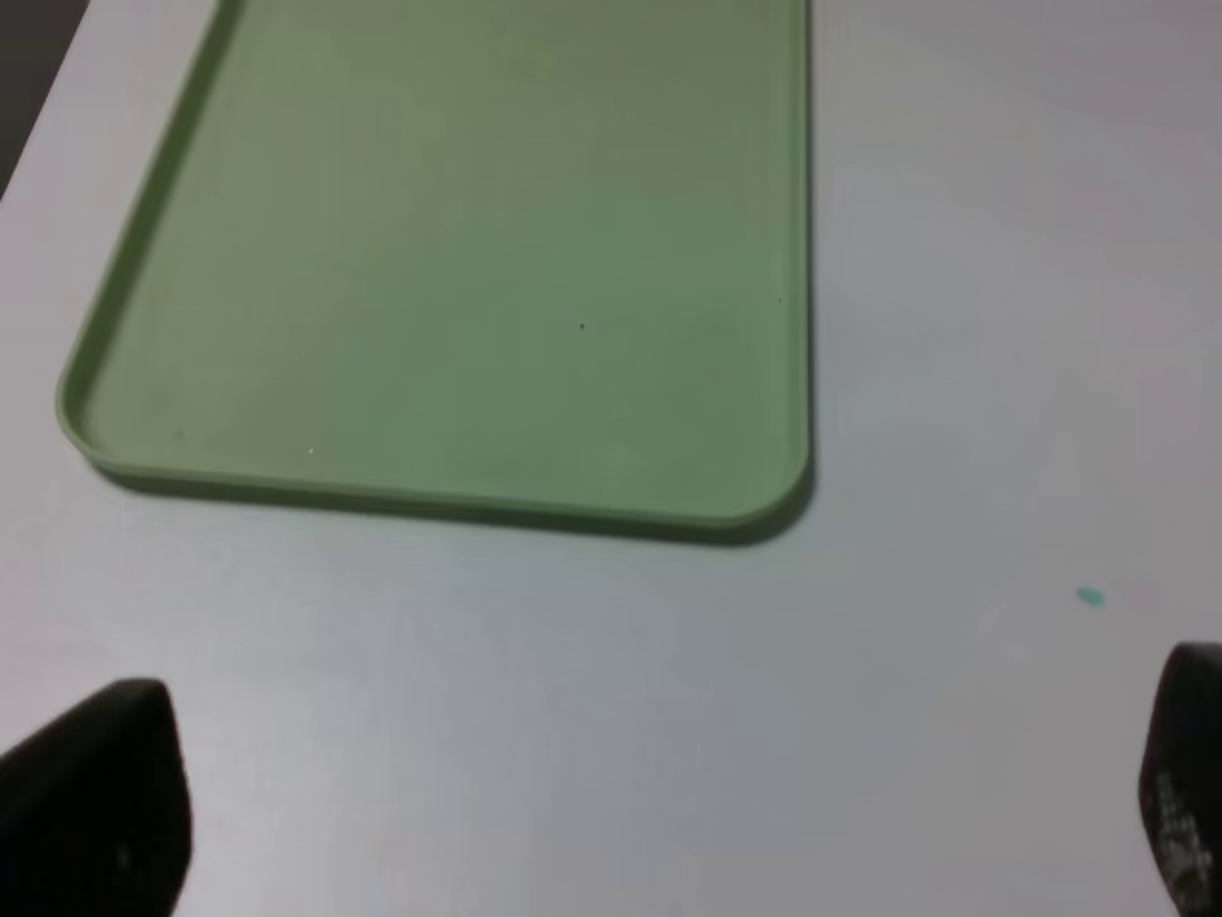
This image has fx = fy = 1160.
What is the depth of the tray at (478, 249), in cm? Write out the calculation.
Physical span ≈ 26.3 cm
Opposite edges: (107, 271), (810, 271)
Apparent span = 810 - 107 = 703 px
Depth = focal length × physical span / apparent span = 1160 × 26.3 / 703 = 43.4 cm
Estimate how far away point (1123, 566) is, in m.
0.387
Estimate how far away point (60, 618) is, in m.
0.362
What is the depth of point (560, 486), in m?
0.393
